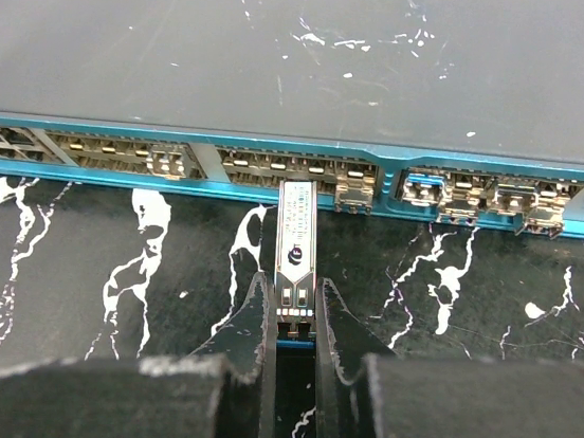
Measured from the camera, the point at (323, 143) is 0.134 m away.
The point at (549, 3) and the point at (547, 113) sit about 0.050 m from each other.
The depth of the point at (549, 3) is 0.149 m.
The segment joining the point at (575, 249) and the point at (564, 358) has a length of 0.042 m.
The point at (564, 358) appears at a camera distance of 0.138 m.
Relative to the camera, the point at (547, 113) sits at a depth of 0.130 m.
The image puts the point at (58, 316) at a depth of 0.164 m.
